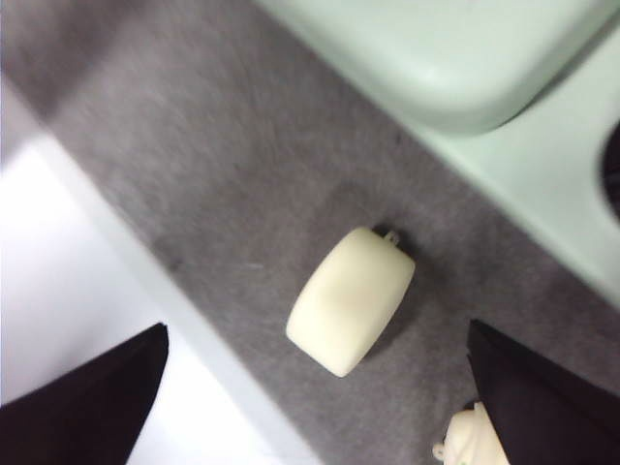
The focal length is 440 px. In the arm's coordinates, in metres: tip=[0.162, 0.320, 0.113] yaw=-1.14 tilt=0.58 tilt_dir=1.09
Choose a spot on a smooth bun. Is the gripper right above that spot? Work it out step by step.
Smooth bun: pixel (352, 301)
Going straight down, the gripper lands at: (368, 316)
Gap right in the picture ≈ -0.006 m
Gap up in the picture ≈ 0.005 m
Picture right, in the arm's axes = (cos(yaw), sin(yaw)) = (cos(-1.14), sin(-1.14)) = (0.418, -0.909)
Picture up, in the arm's axes = (-sin(yaw), cos(yaw)) = (0.909, 0.418)
Move = gap right × picture right + gap up × picture up = -0.006 × (0.418, -0.909) + 0.005 × (0.909, 0.418) = (0.002, 0.008) m
Target = tip + move = (0.162, 0.320) + (0.002, 0.008) = (0.164, 0.328) m
Distance to move = √(0.002² + 0.008²) = 0.008 m
Lined up (within 0.02 m)? 0.008 < 0.02, so yes
